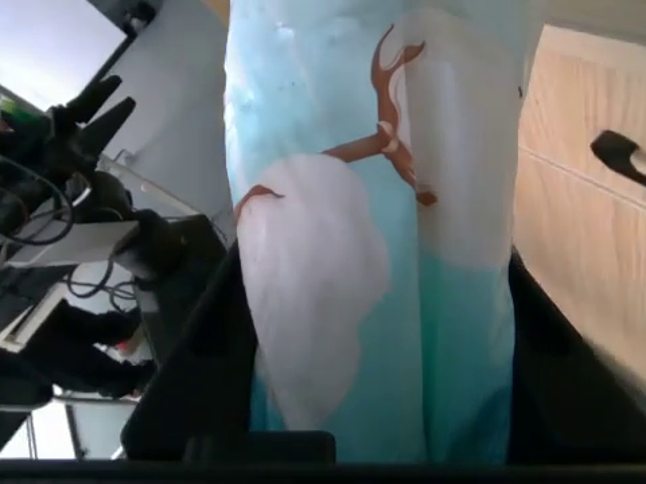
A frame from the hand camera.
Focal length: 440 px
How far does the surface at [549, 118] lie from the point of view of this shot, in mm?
About 291mm.
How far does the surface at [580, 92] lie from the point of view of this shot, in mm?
About 239mm.
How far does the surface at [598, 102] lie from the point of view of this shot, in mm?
About 235mm.
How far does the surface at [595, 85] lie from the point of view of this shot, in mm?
About 224mm.
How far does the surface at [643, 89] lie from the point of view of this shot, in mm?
About 200mm.
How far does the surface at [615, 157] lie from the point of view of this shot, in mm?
About 259mm.
